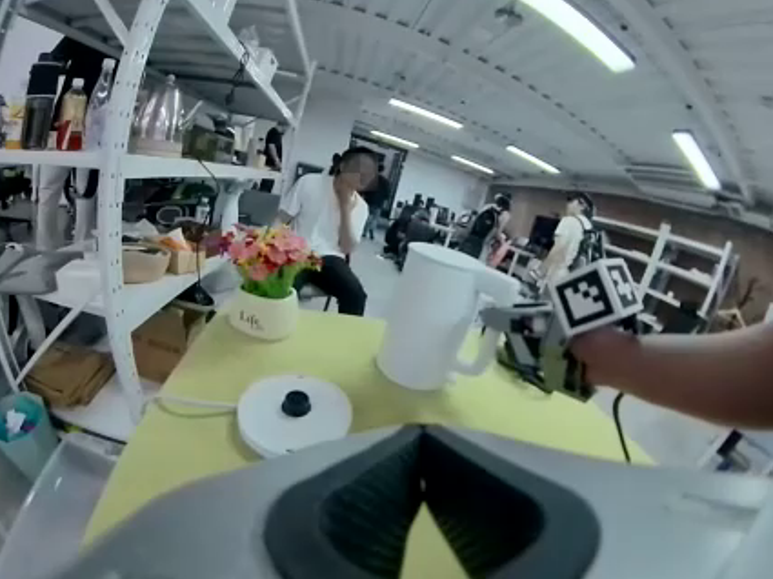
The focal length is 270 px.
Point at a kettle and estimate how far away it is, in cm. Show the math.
Position in the image: (444, 286)
Opposite edges: (391, 306), (496, 341)
Apparent size = sqrt((496 - 391)^2 + (341 - 306)^2) = 111 px
Actual size ≈ 17.5 cm
Depth = focal length * actual size / apparent size = 270 * 17.5 / 111 = 42.6 cm
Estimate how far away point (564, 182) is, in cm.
500.1
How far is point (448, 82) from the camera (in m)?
3.321
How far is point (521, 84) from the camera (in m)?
2.756
